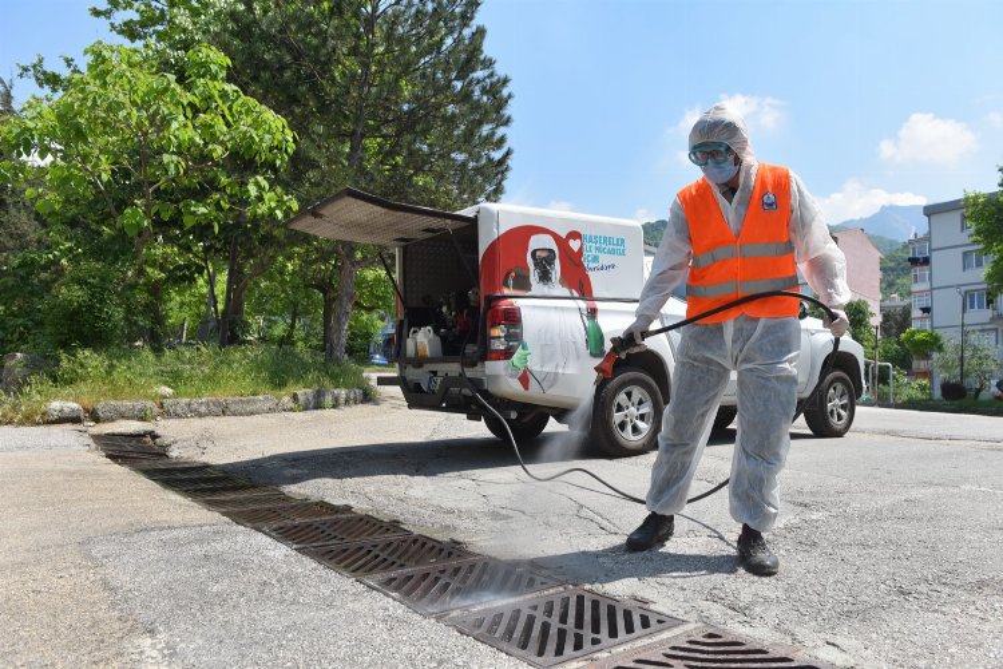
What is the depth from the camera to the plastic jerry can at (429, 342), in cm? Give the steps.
Edge pixels: (429, 326), (429, 358)
Real size parallel to the image plane ≈ 29.8 cm
Apparent size = 358 − 326 = 32 px
Focal length ≈ 760 px
Depth = focal length × real size ÷ apparent size = 760 × 29.8 ÷ 32 = 707.8 cm
